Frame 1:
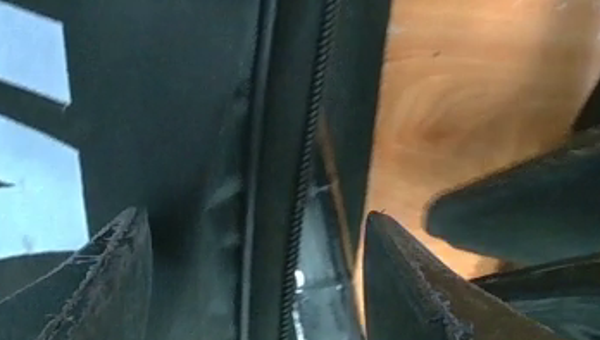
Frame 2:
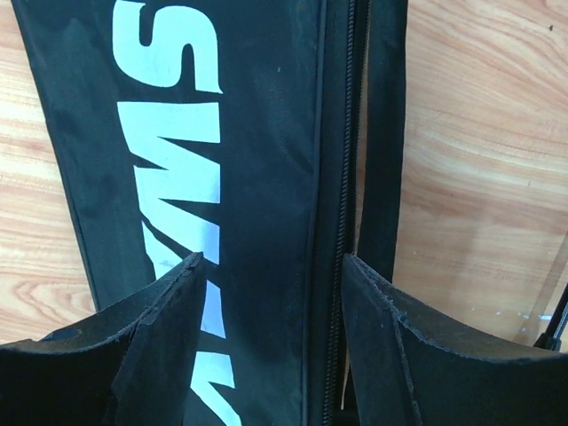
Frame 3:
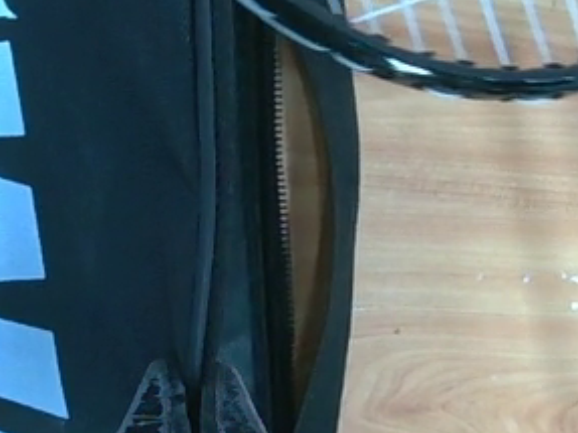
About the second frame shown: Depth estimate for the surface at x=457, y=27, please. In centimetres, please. 19.6
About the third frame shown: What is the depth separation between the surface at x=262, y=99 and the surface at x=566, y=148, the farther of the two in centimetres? 3.5
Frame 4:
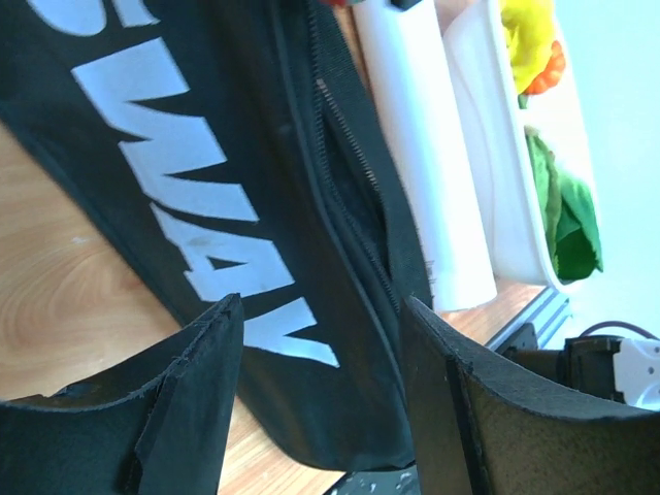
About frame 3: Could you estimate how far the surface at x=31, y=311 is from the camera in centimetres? 19.2
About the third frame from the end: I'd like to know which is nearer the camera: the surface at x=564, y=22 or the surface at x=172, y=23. surface at x=172, y=23
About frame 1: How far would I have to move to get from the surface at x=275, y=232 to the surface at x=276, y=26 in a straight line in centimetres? 4.7
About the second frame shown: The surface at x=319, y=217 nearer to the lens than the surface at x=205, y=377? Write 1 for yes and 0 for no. 1
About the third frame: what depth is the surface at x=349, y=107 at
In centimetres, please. 22.0
